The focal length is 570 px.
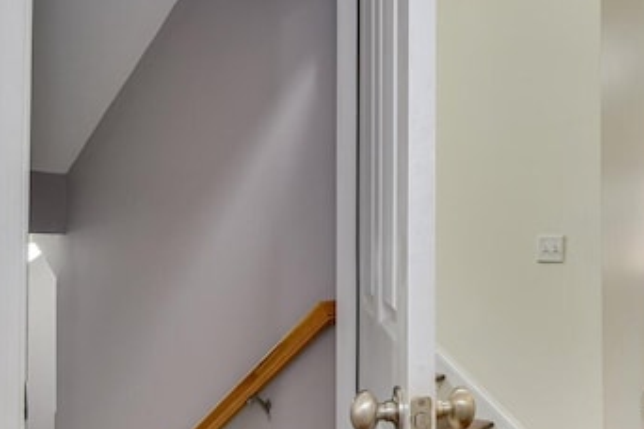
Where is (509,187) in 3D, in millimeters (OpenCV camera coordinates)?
(838, -119, 2499)

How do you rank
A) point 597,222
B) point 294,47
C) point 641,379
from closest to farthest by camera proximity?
point 294,47, point 597,222, point 641,379

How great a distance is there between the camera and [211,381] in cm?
213

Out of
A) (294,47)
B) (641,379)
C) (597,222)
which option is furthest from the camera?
(641,379)

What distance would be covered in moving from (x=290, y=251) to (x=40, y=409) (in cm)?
275

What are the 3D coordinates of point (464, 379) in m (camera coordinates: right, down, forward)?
(0.65, 0.75, 2.54)

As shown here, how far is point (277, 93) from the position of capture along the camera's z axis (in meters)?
1.94

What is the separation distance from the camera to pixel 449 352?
2.66 m

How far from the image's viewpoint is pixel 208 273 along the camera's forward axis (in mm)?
2183

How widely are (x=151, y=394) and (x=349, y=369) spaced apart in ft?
4.03

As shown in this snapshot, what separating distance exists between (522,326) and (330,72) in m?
1.42

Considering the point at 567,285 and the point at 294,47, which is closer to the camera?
the point at 294,47

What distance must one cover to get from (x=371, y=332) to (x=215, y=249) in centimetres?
107

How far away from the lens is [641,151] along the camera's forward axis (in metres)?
2.83

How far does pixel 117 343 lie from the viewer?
2.66 m

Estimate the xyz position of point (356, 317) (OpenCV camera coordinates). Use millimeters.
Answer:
(96, 274, 1505)

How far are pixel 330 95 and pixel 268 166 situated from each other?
359 mm

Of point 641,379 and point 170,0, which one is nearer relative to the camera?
point 170,0

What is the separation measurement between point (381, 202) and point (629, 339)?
2.15m

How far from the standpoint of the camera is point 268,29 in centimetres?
197

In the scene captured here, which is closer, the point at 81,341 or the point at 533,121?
the point at 533,121

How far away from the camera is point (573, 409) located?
7.42 feet

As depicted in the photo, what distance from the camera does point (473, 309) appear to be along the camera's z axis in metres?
2.59
